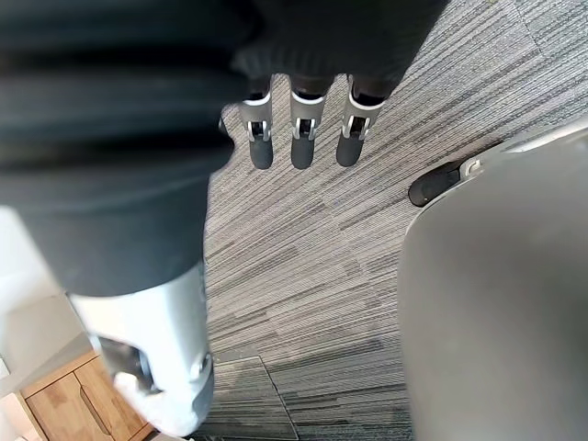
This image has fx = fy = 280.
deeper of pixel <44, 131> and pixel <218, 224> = pixel <218, 224>
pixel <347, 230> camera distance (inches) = 25.5
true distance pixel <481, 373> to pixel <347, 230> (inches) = 20.6
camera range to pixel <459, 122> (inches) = 19.5
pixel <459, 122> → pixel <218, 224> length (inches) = 25.8
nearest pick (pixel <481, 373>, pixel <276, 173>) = pixel <481, 373>
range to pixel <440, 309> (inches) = 6.3
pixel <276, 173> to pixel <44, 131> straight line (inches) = 26.6
